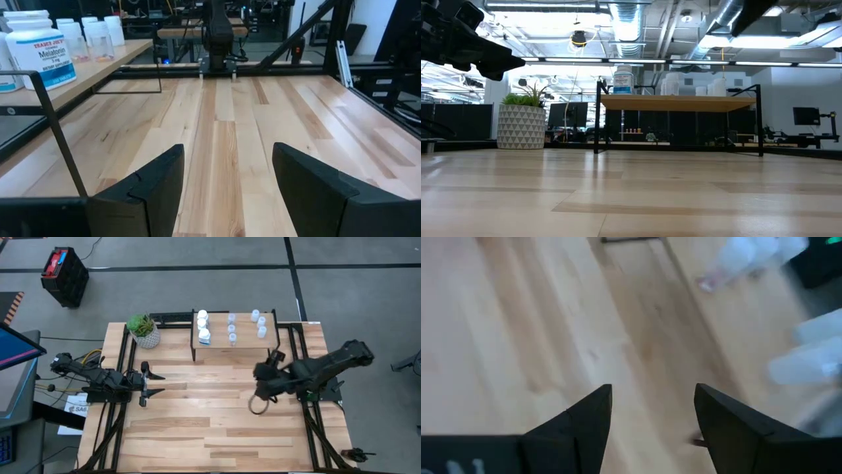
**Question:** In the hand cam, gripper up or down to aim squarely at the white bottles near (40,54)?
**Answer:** Looks like up.

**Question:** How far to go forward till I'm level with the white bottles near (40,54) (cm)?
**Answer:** Around 15.8 centimetres forward.

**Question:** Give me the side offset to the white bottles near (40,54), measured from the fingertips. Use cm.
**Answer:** My estimate is 19.7 centimetres left.

